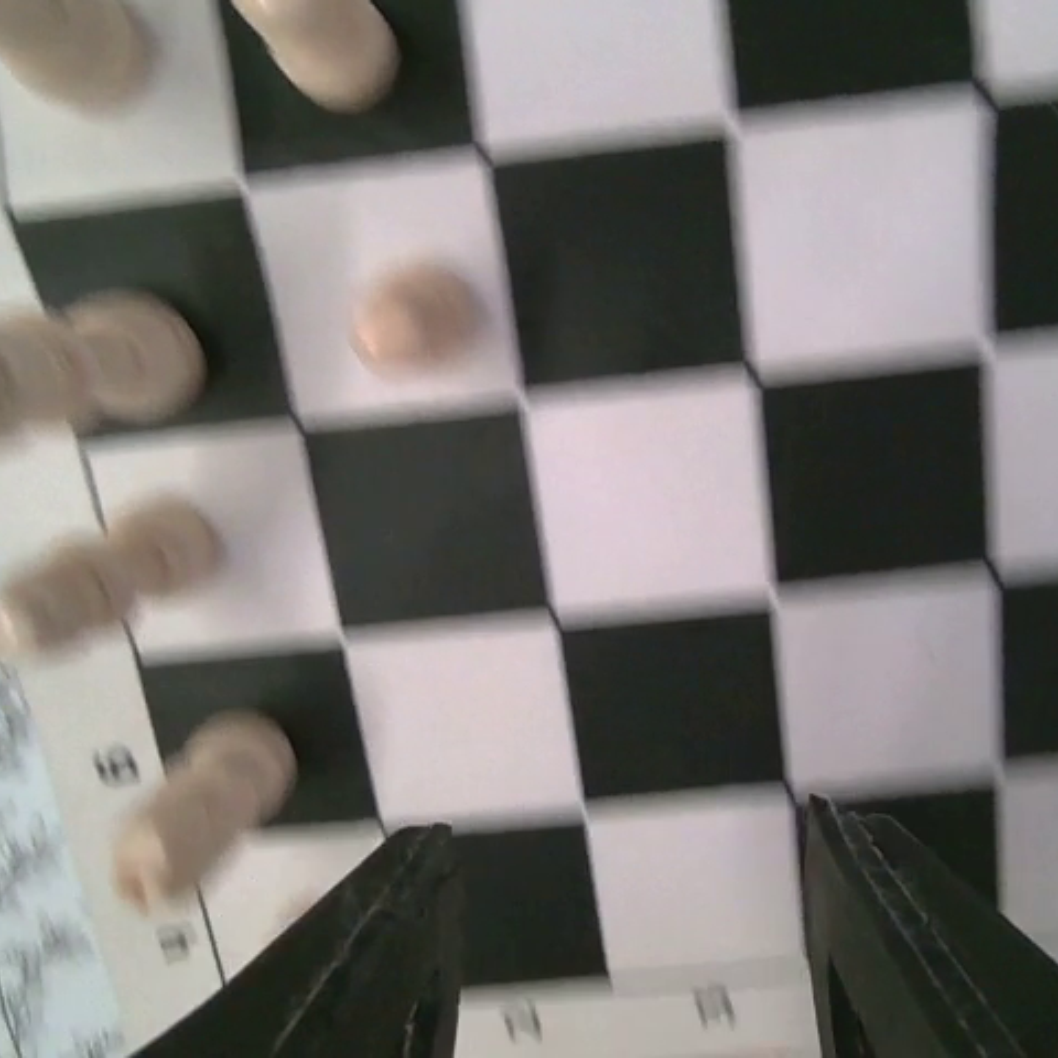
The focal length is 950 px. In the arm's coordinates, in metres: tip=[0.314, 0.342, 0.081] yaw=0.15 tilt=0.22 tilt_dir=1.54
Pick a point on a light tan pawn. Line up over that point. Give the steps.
Light tan pawn: pixel (221, 792)
Spot straight below the gripper: (640, 645)
Offset right in the picture ≈ -0.066 m
Offset up in the picture ≈ -0.016 m
Picture right, in the arm's axes = (cos(yaw), sin(yaw)) = (cos(0.15), sin(0.15)) = (0.989, 0.149)
Picture up, in the arm's axes = (-sin(yaw), cos(yaw)) = (-0.149, 0.989)
Move = offset right · picture right + offset up · picture up = -0.066 · (0.989, 0.149) + (-0.016) · (-0.149, 0.989) = (-0.063, -0.026) m
New position = tip + move = (0.314, 0.342) + (-0.063, -0.026) = (0.251, 0.316) m
Length of the move = √((-0.063)² + (-0.026)²) = 0.068 m
Lined up before the move (within 0.02 m)? 0.068 ≥ 0.02, so no
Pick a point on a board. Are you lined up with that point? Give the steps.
Board: pixel (962, 486)
Spot straight below the gripper: (640, 645)
Offset right in the picture ≈ 0.053 m
Offset up in the picture ≈ 0.027 m
Picture right, in the arm's axes = (cos(yaw), sin(yaw)) = (cos(0.15), sin(0.15)) = (0.989, 0.149)
Picture up, in the arm's axes = (-sin(yaw), cos(yaw)) = (-0.149, 0.989)
Move = offset right · picture right + offset up · picture up = 0.053 · (0.989, 0.149) + 0.027 · (-0.149, 0.989) = (0.048, 0.035) m
New position = tip + move = (0.314, 0.342) + (0.048, 0.035) = (0.362, 0.377) m
Length of the move = √(0.048² + 0.035²) = 0.059 m
Lined up (within 0.02 m)? 0.059 ≥ 0.02, so no
